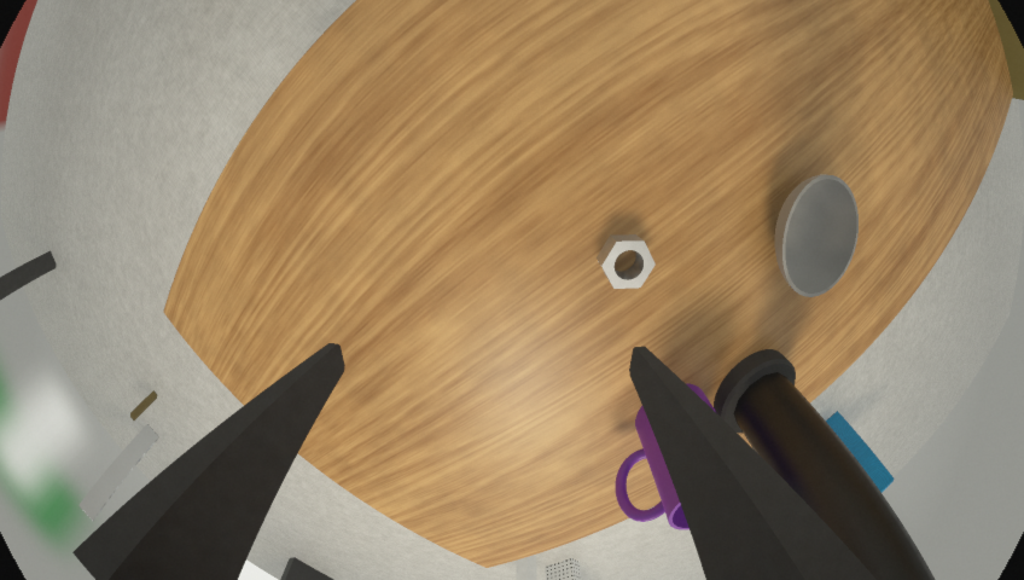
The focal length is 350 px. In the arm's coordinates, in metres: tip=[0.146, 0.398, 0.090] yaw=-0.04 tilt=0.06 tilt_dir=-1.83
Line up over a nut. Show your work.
Nut: at (635, 270)
Spot straight below the gripper: (498, 255)
Gap right in the picture ≈ 0.092 m
Gap up in the picture ≈ -0.006 m
Picture right, in the arm's axes = (cos(yaw), sin(yaw)) = (cos(-0.04), sin(-0.04)) = (0.999, -0.040)
Picture up, in the arm's axes = (-sin(yaw), cos(yaw)) = (0.040, 0.999)
Move = gap right × picture right + gap up × picture up = 0.092 × (0.999, -0.040) + (-0.006) × (0.040, 0.999) = (0.092, -0.010) m
New position = tip + move = (0.146, 0.398) + (0.092, -0.010) = (0.238, 0.388) m
Distance to move = √(0.092² + (-0.010)²) = 0.093 m
Lined up already (within 0.02 m)? 0.093 ≥ 0.02, so no
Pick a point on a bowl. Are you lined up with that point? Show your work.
Bowl: at (816, 235)
Spot straight below the gripper: (498, 255)
Gap right in the picture ≈ 0.266 m
Gap up in the picture ≈ 0.028 m
Picture right, in the arm's axes = (cos(yaw), sin(yaw)) = (cos(-0.04), sin(-0.04)) = (0.999, -0.040)
Picture up, in the arm's axes = (-sin(yaw), cos(yaw)) = (0.040, 0.999)
Move = gap right × picture right + gap up × picture up = 0.266 × (0.999, -0.040) + 0.028 × (0.040, 0.999) = (0.267, 0.017) m
New position = tip + move = (0.146, 0.398) + (0.267, 0.017) = (0.413, 0.415) m
Distance to move = √(0.267² + 0.017²) = 0.268 m
Lined up (within 0.02 m)? 0.268 ≥ 0.02, so no
